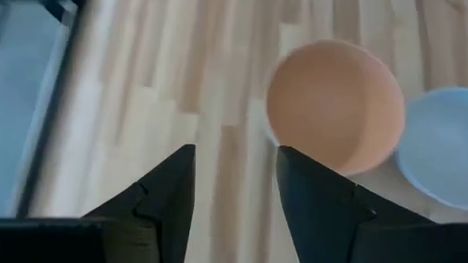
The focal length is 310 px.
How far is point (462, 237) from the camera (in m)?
0.038
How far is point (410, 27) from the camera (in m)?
0.503
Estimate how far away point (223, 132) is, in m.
0.507
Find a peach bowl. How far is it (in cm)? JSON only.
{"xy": [336, 119], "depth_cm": 35.2}
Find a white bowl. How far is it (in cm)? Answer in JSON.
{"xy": [462, 147], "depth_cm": 40.9}
